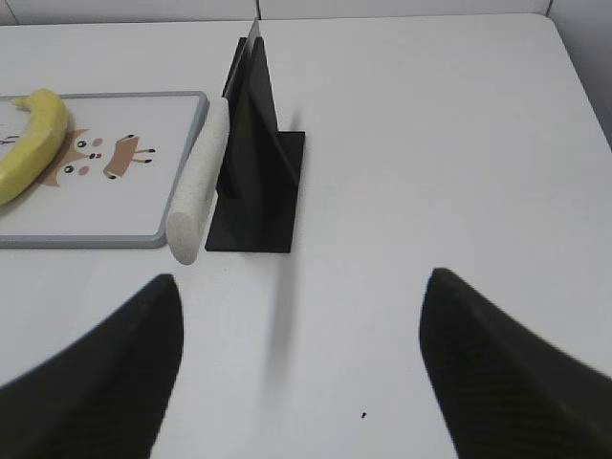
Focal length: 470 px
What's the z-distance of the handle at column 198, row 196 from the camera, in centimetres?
Approx. 27.4 cm
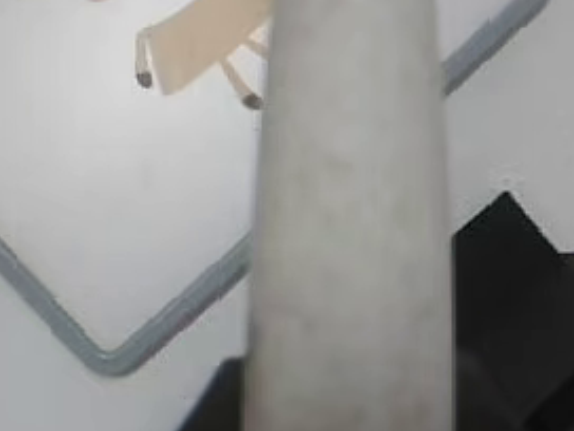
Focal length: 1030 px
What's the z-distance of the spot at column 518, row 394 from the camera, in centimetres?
Approx. 26.0 cm
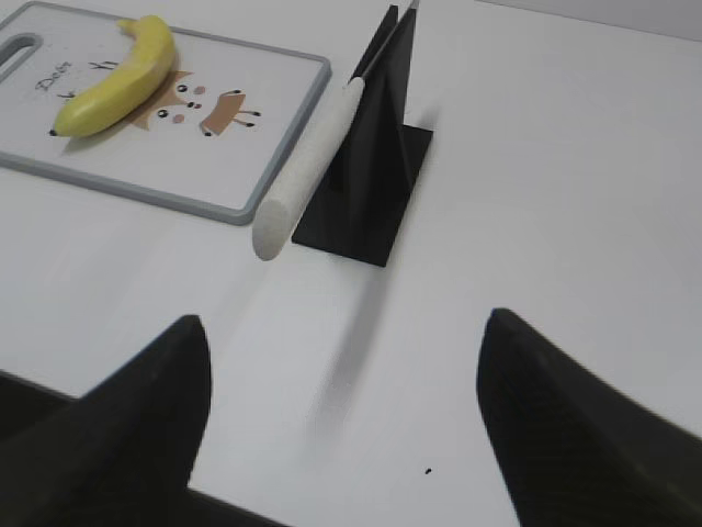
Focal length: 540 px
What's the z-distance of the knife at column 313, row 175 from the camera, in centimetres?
Approx. 27.5 cm
